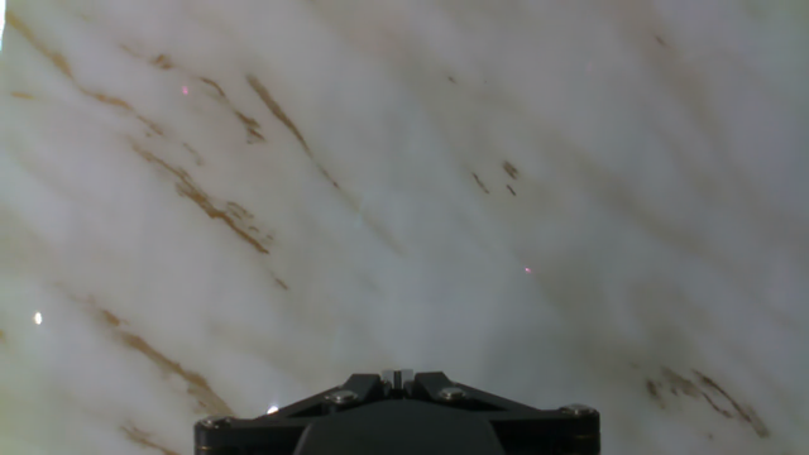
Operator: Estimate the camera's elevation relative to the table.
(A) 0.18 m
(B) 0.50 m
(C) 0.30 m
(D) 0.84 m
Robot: (C) 0.30 m
